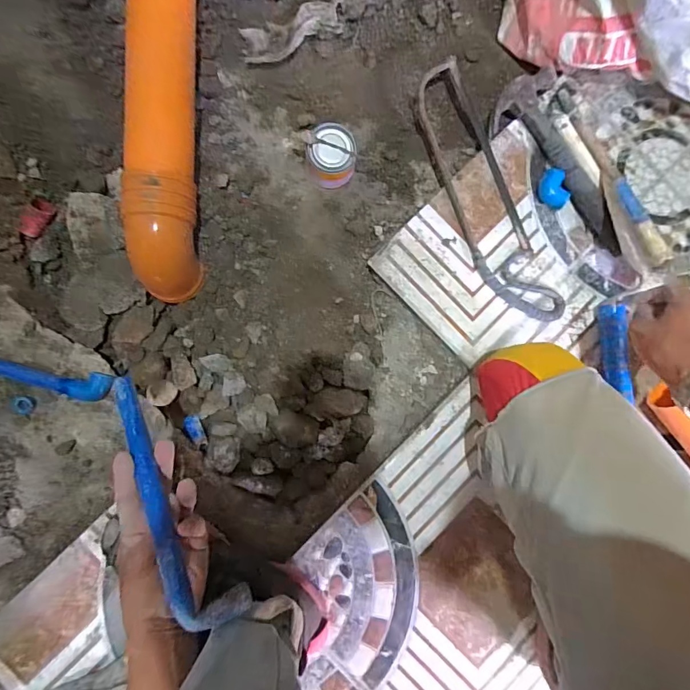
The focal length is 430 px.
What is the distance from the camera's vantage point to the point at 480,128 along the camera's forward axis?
607mm

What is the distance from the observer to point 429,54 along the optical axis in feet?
2.107

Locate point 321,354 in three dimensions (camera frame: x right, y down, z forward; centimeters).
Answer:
(-3.5, 1.4, 62.4)

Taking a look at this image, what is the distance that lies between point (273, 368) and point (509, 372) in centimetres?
31.8

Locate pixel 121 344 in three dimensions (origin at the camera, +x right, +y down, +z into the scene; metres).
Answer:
(-0.319, -0.001, 0.609)

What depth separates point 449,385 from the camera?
604 millimetres

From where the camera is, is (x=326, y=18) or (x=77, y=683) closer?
(x=77, y=683)

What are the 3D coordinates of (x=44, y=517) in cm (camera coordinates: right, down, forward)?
(-41.0, 23.6, 58.1)

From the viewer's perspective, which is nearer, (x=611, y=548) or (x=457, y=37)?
(x=611, y=548)

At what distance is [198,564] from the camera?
413mm

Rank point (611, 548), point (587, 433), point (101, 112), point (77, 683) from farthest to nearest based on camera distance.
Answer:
point (101, 112)
point (77, 683)
point (587, 433)
point (611, 548)

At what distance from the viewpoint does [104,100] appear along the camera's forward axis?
0.627 meters

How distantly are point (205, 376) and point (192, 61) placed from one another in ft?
1.395

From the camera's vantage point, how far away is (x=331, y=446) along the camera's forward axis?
2.034 feet

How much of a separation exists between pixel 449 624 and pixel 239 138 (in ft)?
2.412

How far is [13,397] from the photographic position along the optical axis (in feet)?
1.965

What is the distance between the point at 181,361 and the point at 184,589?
329mm

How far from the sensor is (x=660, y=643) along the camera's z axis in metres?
0.318

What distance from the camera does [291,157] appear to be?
63.1cm

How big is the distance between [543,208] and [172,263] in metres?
0.522

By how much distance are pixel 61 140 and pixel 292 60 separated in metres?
0.361

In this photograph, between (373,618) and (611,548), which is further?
(373,618)

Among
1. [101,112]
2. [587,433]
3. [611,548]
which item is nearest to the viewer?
[611,548]
